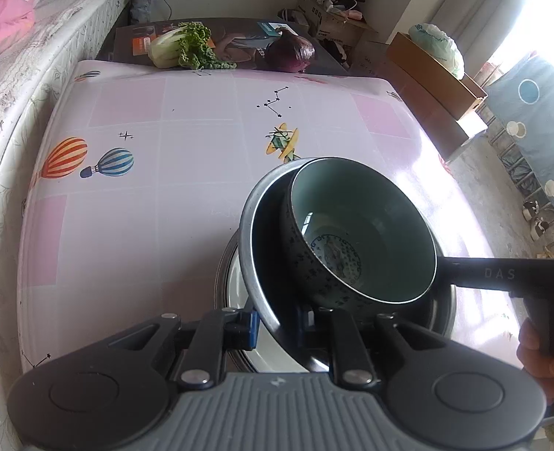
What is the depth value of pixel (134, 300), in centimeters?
20.3 centimeters
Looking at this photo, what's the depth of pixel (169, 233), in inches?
9.4 inches
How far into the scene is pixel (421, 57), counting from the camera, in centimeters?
74.8 centimeters
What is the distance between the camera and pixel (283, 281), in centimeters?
13.6 centimeters
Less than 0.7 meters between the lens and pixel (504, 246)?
No
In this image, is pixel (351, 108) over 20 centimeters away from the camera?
Yes
